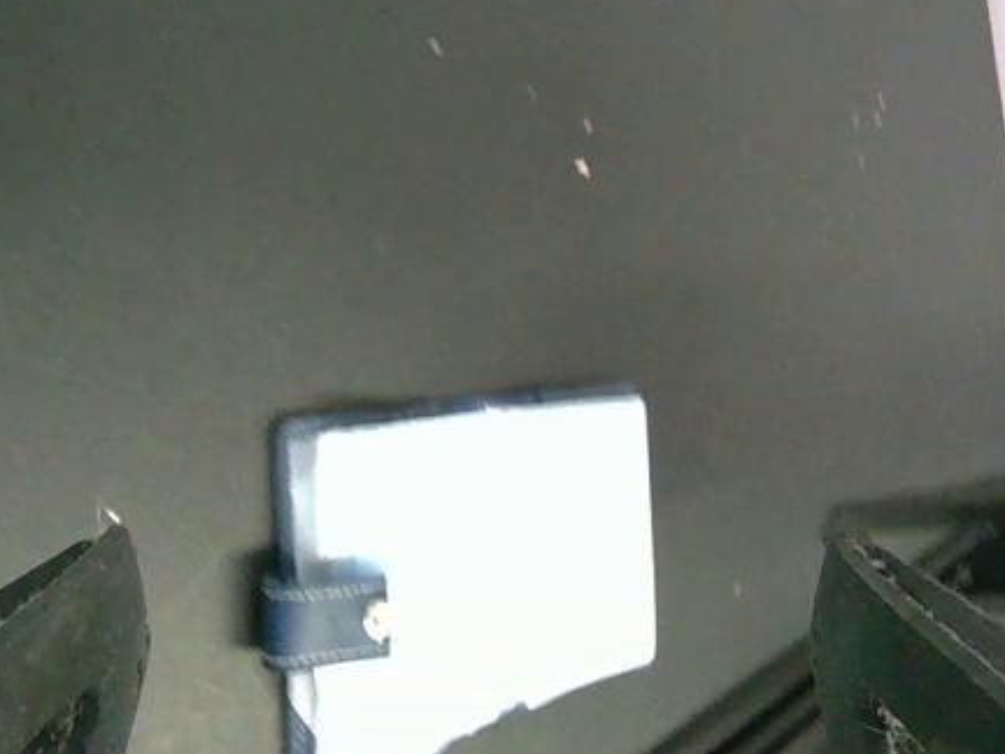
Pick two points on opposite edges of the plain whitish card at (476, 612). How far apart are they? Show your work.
Real size ≈ 10.1 cm
Edge pixels: (466, 412), (483, 726)
Size in pixels = √((483 − 466)² + (726 − 412)²) = 314 px
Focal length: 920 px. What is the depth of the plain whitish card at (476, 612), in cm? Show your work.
Distance from the camera = focal length × real size ÷ size in pixels = 920 × 10.1 ÷ 314 = 29.6 cm
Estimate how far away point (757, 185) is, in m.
0.438
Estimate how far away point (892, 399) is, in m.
0.515
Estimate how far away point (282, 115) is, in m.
0.267
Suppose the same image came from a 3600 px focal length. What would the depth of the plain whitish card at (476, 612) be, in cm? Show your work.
Distance from the camera = focal length × real size ÷ size in pixels = 3600 × 10.1 ÷ 314 = 115.8 cm
